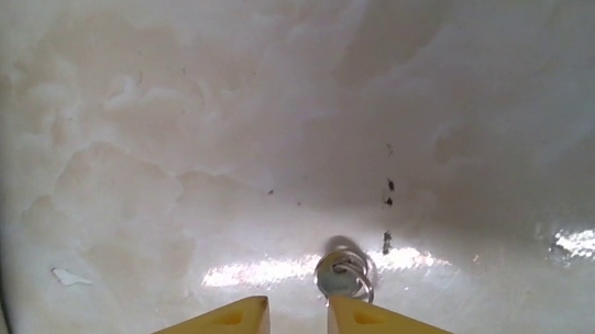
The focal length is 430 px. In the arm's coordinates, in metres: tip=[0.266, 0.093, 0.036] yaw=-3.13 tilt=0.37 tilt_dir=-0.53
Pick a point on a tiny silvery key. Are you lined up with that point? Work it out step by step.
Tiny silvery key: pixel (342, 273)
Where the gripper would land: (330, 257)
Gap right in the image ≈ 0.004 m
Gap up in the image ≈ -0.004 m
Image right, in the arm's axes = (cos(yaw), sin(yaw)) = (cos(-3.13), sin(-3.13)) = (-1.000, -0.012)
Image up, in the arm's axes = (-sin(yaw), cos(yaw)) = (0.012, -1.000)
Move = gap right × image right + gap up × image up = 0.004 × (-1.000, -0.012) + (-0.004) × (0.012, -1.000) = (-0.004, 0.004) m
New position = tip + move = (0.266, 0.093) + (-0.004, 0.004) = (0.262, 0.097) m
Distance to move = √((-0.004)² + 0.004²) = 0.006 m
Lined up (within 0.02 m)? 0.006 < 0.02, so yes
